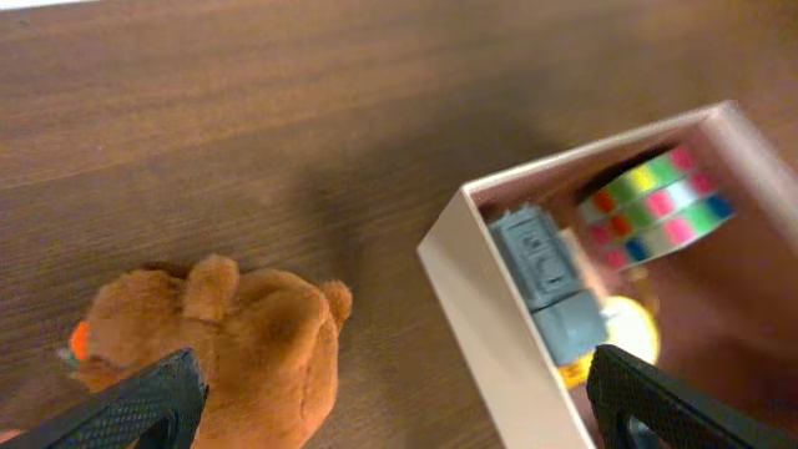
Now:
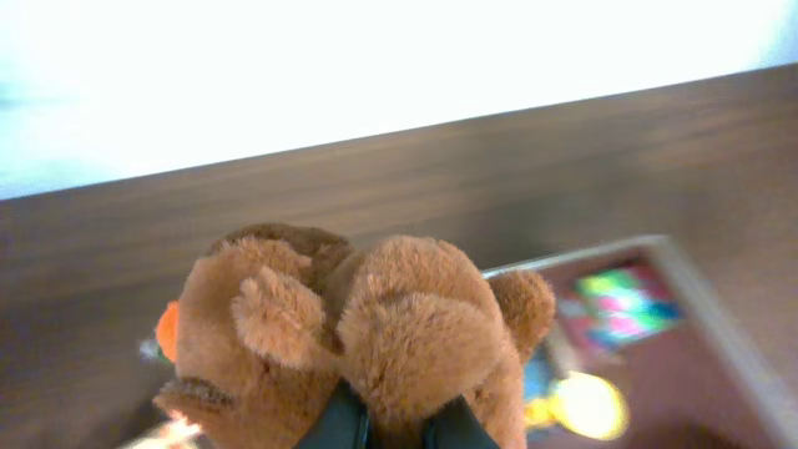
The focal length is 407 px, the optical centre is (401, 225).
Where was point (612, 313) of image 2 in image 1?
[662, 216]
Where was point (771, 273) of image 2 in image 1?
[782, 161]
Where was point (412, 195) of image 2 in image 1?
[363, 66]
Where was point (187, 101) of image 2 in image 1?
out of view
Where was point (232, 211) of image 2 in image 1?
[71, 89]
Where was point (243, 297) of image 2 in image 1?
moved
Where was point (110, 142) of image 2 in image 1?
out of view
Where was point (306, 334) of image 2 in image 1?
moved
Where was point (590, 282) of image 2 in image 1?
[631, 176]
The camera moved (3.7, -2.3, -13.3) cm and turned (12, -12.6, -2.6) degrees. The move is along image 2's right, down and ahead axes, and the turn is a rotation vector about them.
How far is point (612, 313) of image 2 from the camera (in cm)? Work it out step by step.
Match in image 1: (662, 216)
Lens distortion: small
Without the rotation = (662, 216) rotated by (-12, 12.6, 2.6) degrees = (819, 326)
Shift in x = 819 − 612 = 207 px
Pixels from centre = 819 − 401 = 418 px
Depth = (focal length × move right − pixels from centre × move ahead) / shift = (407 × 3.7 − 418 × (-13.3)) / 207 = (1505.9 − (-5559.4)) / 207 = 7065.3 / 207 = 34.1 cm
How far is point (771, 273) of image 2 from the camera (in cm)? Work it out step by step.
Match in image 1: (782, 161)
Lens distortion: small
Without the rotation = (782, 161) rotated by (-12, 12.6, 2.6) degrees = (994, 266)
Shift in x = 994 − 771 = 223 px
Pixels from centre = 994 − 401 = 593 px
Depth = (focal length × move right − pixels from centre × move ahead) / shift = (407 × 3.7 − 593 × (-13.3)) / 223 = (1505.9 − (-7886.9)) / 223 = 9392.8 / 223 = 42.1 cm
